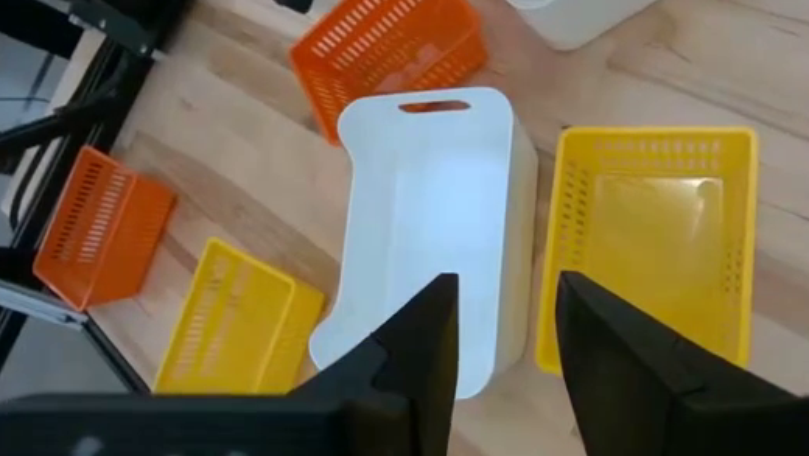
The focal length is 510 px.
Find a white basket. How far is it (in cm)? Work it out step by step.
Location: (444, 164)
Edge pixels: (347, 226), (531, 250)
Size in the image = sqrt((531 - 347)^2 + (250 - 226)^2) = 186 px
True size ≈ 14.2 cm
Depth = focal length * true size / size in the image = 510 * 14.2 / 186 = 38.9 cm
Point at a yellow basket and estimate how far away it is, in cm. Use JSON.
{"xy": [654, 184], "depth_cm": 35.5}
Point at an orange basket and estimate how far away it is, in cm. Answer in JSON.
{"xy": [395, 42], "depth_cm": 46.4}
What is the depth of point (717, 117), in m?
0.345
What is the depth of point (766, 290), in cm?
31.5
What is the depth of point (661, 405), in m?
0.062
